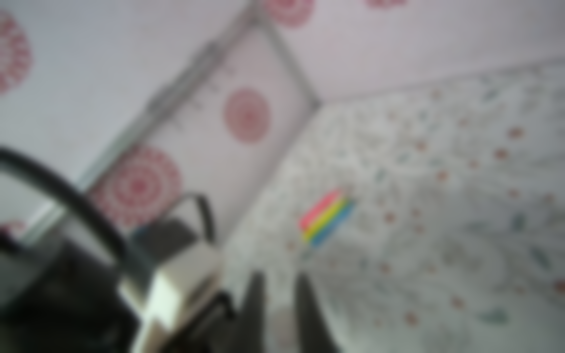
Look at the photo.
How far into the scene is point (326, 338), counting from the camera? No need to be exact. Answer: around 0.05 metres
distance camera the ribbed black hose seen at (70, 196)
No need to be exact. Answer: around 0.10 metres
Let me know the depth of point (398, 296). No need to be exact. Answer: around 0.27 metres
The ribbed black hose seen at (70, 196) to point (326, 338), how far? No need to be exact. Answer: around 0.13 metres
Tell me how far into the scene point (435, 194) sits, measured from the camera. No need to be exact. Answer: around 0.31 metres
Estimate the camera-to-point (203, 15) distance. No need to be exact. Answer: around 0.56 metres
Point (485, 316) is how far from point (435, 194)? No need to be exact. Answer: around 0.15 metres
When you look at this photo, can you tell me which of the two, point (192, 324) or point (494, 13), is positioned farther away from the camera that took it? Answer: point (494, 13)
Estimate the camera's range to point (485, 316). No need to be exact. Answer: around 0.21 metres
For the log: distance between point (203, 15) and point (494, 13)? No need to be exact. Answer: around 0.65 metres
